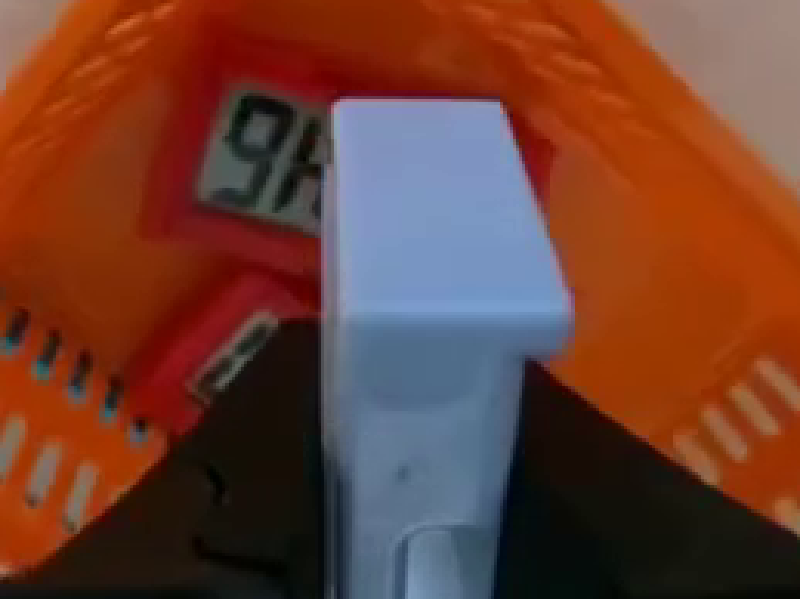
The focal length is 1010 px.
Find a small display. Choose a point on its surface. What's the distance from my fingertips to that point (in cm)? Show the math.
Where the fingertips would meet: at (396, 363), depth ≈ 10.9 cm
Small display: at (264, 155), depth ≈ 16.8 cm
Ahead = object depth - fingertip depth = 16.8 - 10.9 = 5.9 cm
Right of the fingertips ≈ -1.6 cm
Down from the fingertips ≈ -2.5 cm
Straight-line distance = sqrt(ahead^2 + right^2 + down^2) = sqrt(5.9^2 + (-1.6)^2 + (-2.5)^2) = 6.6 cm
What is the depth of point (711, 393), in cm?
19.2
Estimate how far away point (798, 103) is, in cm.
17.6
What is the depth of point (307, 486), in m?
0.071
